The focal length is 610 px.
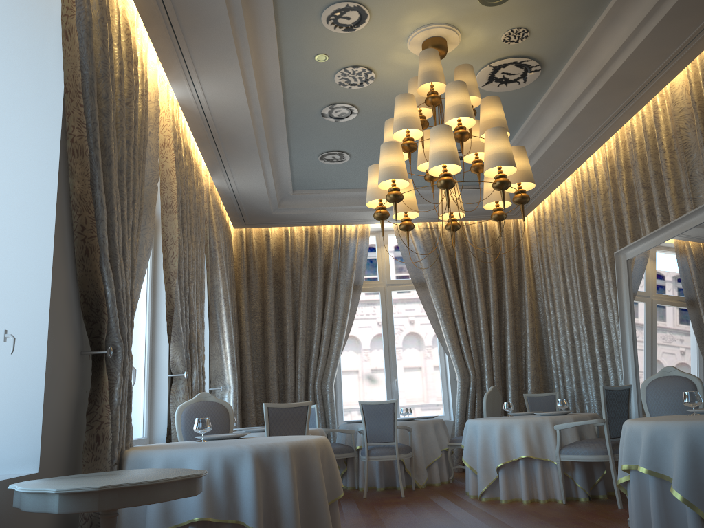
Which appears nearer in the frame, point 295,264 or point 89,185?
point 89,185

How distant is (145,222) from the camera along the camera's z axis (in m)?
5.04

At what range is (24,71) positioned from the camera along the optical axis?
3.74 metres

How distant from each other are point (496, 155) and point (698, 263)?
2.39 metres

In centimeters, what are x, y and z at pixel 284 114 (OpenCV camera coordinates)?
(-76, -170, 695)

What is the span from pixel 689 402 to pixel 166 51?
16.2 feet

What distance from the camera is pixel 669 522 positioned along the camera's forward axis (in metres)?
3.75

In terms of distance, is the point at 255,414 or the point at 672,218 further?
the point at 255,414

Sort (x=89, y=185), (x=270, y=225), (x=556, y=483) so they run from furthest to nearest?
(x=270, y=225)
(x=556, y=483)
(x=89, y=185)

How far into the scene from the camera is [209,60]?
5364 millimetres

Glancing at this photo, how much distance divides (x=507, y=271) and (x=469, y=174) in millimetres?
2047

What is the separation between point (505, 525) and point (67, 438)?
138 inches

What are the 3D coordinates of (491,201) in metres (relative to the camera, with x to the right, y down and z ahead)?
(1.27, -0.57, 5.56)

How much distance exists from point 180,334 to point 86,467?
251 centimetres

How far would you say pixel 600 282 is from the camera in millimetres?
8071

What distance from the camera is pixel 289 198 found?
9452 mm

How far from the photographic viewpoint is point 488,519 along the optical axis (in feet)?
17.7

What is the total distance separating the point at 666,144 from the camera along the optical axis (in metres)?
6.48

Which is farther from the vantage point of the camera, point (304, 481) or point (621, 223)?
point (621, 223)

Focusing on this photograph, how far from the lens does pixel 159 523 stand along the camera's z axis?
341 cm

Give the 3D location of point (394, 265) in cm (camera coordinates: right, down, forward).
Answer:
(122, 3, 1730)

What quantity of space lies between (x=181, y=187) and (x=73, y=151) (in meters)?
2.66

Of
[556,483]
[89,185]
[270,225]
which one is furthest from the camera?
[270,225]
